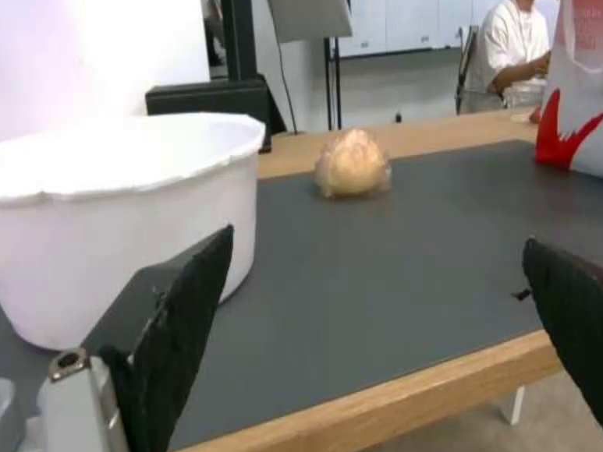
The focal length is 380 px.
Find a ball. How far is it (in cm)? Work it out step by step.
Location: (352, 162)
Edges: (315, 167), (389, 159)
Apparent size = sqrt((389 - 315)^2 + (167 - 159)^2) = 74 px
True size ≈ 9.8 cm
Distance from the camera = focal length * true size / apparent size = 380 * 9.8 / 74 = 50.3 cm
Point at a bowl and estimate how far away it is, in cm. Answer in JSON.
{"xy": [114, 210], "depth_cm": 23.0}
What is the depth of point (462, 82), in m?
2.45
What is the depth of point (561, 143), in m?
0.55
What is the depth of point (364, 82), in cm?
311.6
